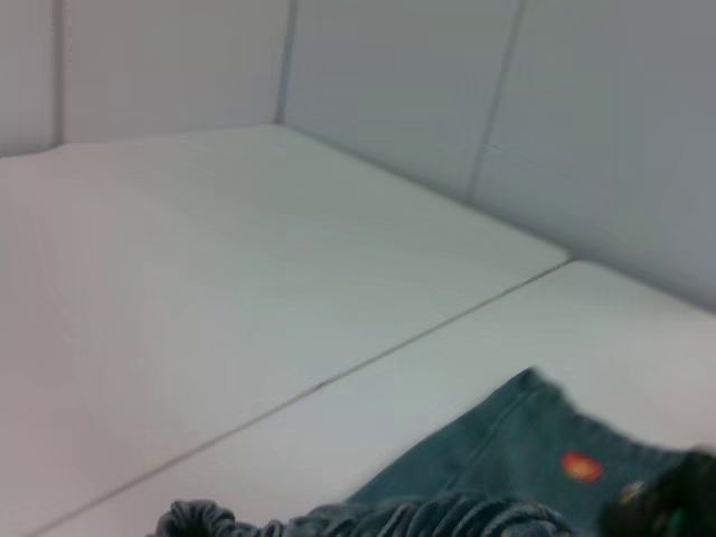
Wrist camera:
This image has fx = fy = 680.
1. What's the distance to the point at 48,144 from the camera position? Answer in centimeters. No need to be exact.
Roughly 90 cm.
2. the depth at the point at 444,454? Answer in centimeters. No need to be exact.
Roughly 50 cm.
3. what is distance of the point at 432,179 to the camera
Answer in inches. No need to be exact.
Roughly 41 in.
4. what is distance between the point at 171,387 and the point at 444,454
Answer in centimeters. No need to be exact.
Roughly 21 cm.
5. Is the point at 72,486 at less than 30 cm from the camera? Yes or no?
No.
